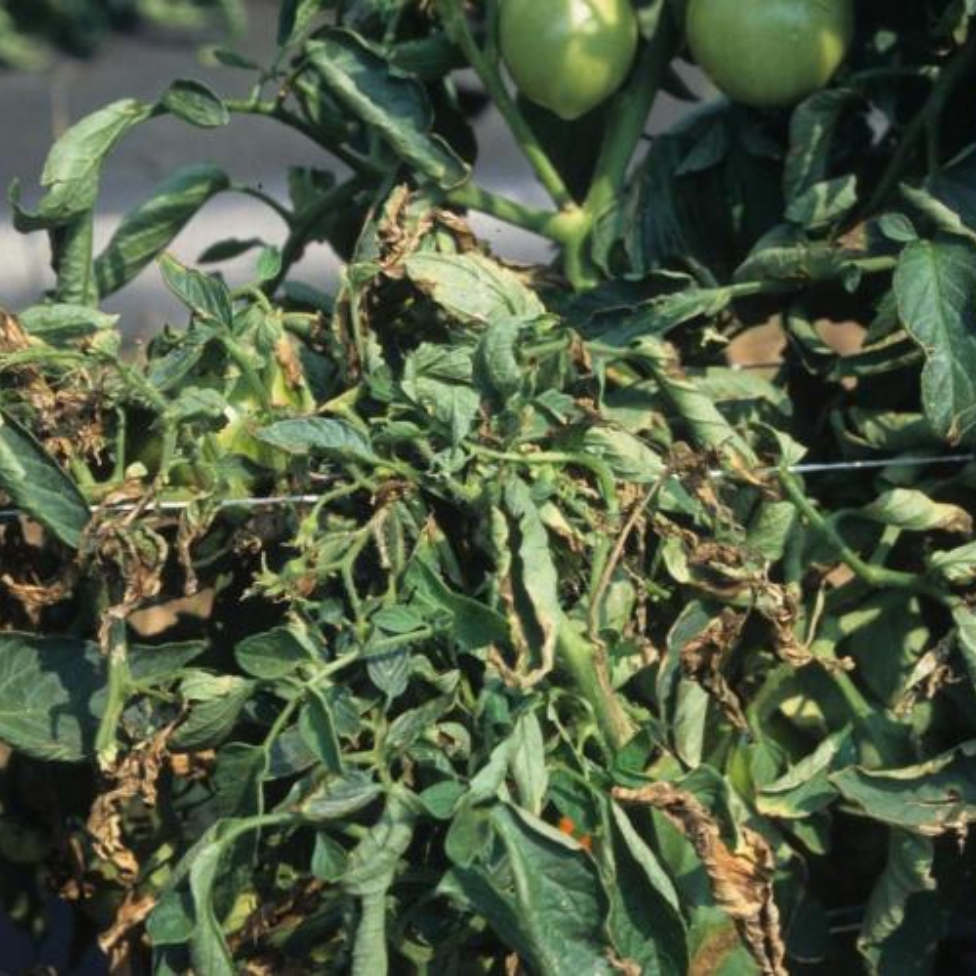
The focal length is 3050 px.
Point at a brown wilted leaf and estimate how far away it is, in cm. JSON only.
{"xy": [713, 658], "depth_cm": 109.6}
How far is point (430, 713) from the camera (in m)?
1.033
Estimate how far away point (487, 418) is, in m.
1.060
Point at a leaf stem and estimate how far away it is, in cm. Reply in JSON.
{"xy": [631, 118], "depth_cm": 121.6}
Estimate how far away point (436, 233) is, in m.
1.180
